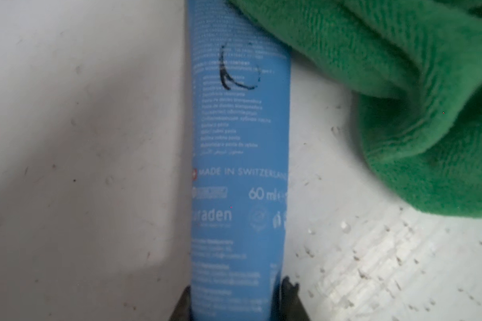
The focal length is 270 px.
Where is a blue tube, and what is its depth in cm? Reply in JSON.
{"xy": [239, 59], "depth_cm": 9.3}
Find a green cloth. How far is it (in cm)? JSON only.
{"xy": [471, 52], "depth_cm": 6.0}
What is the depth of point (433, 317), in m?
0.09
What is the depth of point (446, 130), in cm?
7.0
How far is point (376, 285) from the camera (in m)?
0.09
